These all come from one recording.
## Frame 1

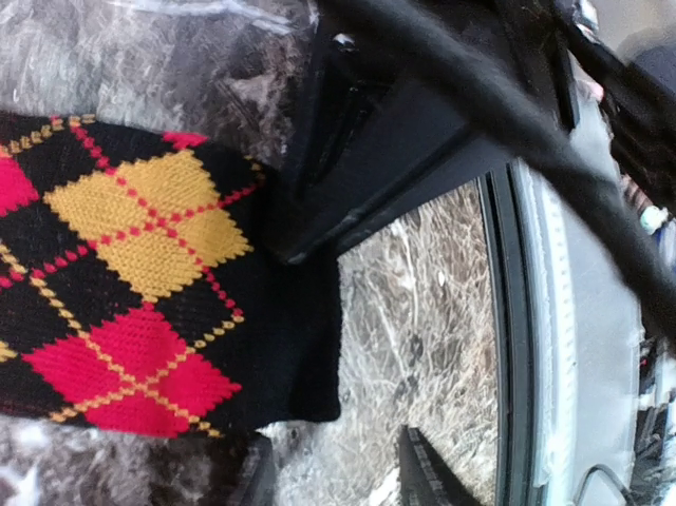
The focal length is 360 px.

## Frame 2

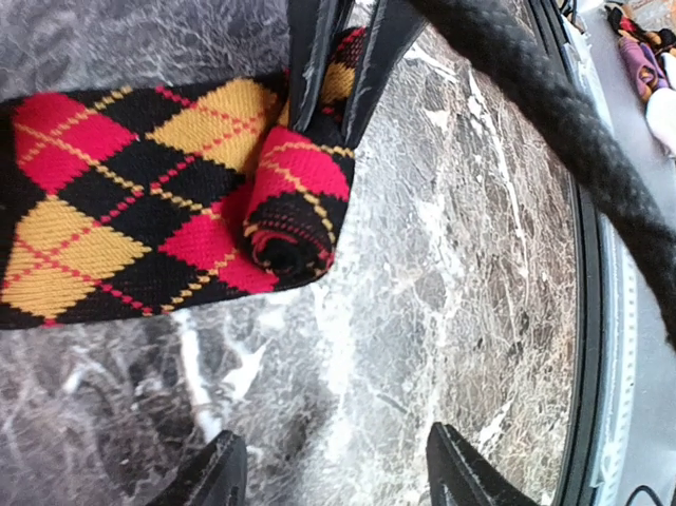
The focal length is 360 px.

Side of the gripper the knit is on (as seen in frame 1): left
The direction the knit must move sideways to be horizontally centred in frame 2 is right.
